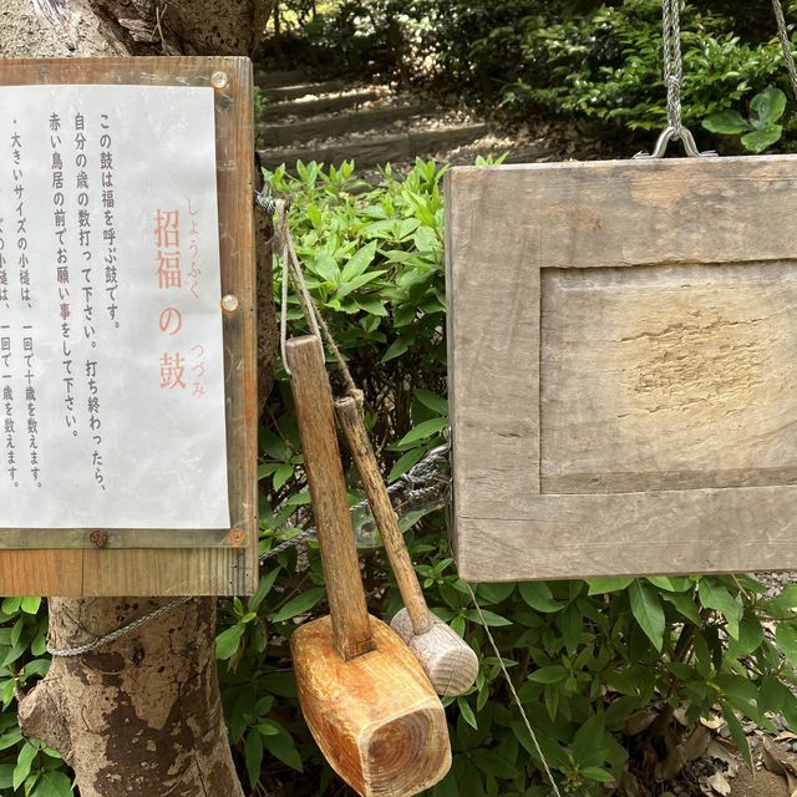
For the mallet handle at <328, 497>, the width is 3.3 cm.
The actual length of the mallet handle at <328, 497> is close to 30.0 cm.
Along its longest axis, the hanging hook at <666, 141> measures 7.1 cm.
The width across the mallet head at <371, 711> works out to 11.4 cm.
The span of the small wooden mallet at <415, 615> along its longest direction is 29.6 cm.
